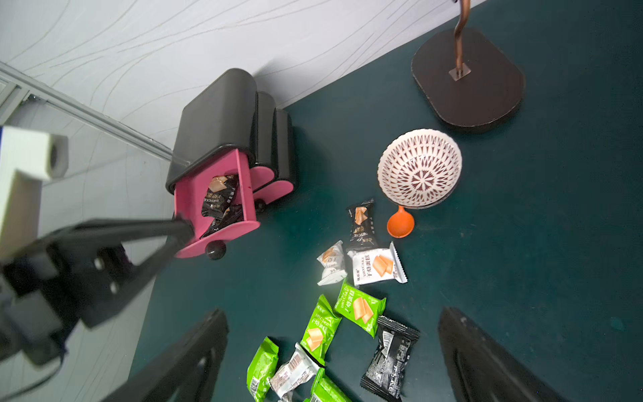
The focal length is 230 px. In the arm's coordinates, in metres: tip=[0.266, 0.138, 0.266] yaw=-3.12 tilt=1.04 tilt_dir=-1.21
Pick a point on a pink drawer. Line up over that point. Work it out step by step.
Pink drawer: at (184, 195)
Spot straight below the gripper: (426, 325)
Gap right in the picture: about -0.371 m
Gap up in the picture: about 0.199 m
Picture right, in the arm's axes = (cos(yaw), sin(yaw)) = (cos(-3.12), sin(-3.12)) = (-1.000, -0.022)
Picture up, in the arm's axes = (-sin(yaw), cos(yaw)) = (0.022, -1.000)
Move = gap right * picture right + gap up * picture up = -0.371 * (-1.000, -0.022) + 0.199 * (0.022, -1.000) = (0.375, -0.191) m
Goal = tip + move = (0.266, 0.138) + (0.375, -0.191) = (0.641, -0.053) m
Length of the move = sqrt(0.375^2 + (-0.191)^2) = 0.421 m
Lined up before the move (within 0.02 m)? 0.421 >= 0.02, so no
